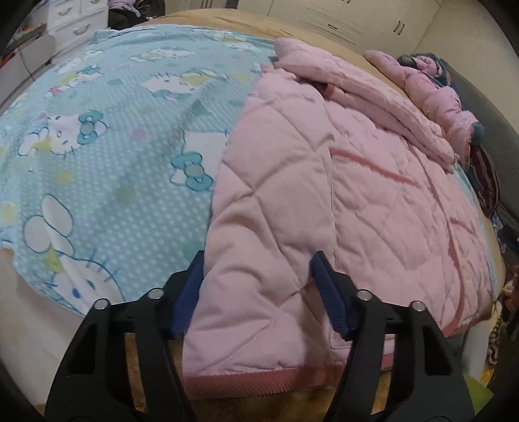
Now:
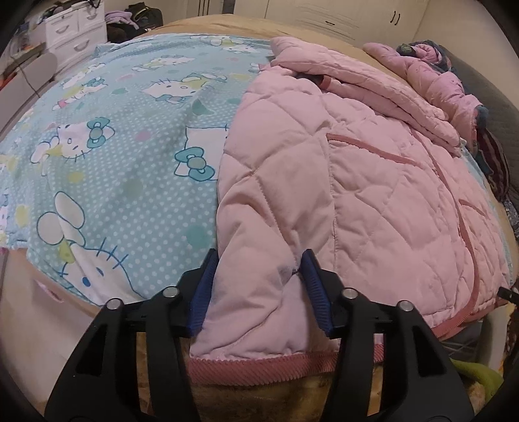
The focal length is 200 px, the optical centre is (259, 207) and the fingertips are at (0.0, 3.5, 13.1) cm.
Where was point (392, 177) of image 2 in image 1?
[391, 197]
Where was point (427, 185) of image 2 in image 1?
[423, 205]
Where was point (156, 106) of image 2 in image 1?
[153, 103]
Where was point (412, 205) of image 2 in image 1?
[408, 227]
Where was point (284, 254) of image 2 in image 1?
[284, 274]
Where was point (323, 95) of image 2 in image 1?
[326, 104]
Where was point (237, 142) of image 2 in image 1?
[238, 154]
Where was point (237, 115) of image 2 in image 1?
[238, 120]
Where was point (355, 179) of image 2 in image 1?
[356, 199]
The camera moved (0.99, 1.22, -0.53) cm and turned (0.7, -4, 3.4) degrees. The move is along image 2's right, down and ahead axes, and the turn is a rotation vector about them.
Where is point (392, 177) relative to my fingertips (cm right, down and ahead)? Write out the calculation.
Same point in image 1: (391, 197)
Lens distortion: large, but it has little effect on this depth
Corrected for the turn = (391, 197) rotated by (-0.7, 4, -3.4) degrees = (411, 190)
Disparity in x = 411 − 392 = 19 px
Pixels from centre = 411 − 259 = 152 px
Depth = (focal length × move right − pixels from centre × move ahead) ÷ disparity = (200 × 0.99 − 152 × (-0.53)) ÷ 19 = (198 − (-80.56)) ÷ 19 = 278.56 ÷ 19 = 14.7 cm
Right of the camera ≈ 11.7 cm
Down from the camera ≈ -2.6 cm
From the fingertips = (right, down, depth) − fingertips = (11.7, -2.6, 14.7) − (0.0, 3.5, 13.1) = (11.7, -6.1, 1.6) cm
Between the fingers? no
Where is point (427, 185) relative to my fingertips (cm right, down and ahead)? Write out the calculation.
Same point in image 1: (423, 205)
Lens distortion: large, but it has little effect on this depth
Corrected for the turn = (423, 205) rotated by (-0.7, 4, -3.4) degrees = (447, 197)
Disparity in x = 447 − 427 = 20 px
Pixels from centre = 447 − 259 = 188 px
Depth = (focal length × move right − pixels from centre × move ahead) ÷ disparity = (200 × 0.99 − 188 × (-0.53)) ÷ 20 = (198 − (-99.64)) ÷ 20 = 297.64 ÷ 20 = 14.9 cm
Right of the camera ≈ 17.1 cm
Down from the camera ≈ -2.2 cm
From the fingertips = (right, down, depth) − fingertips = (17.1, -2.2, 14.9) − (0.0, 3.5, 13.1) = (17.1, -5.7, 1.8) cm
Between the fingers? no
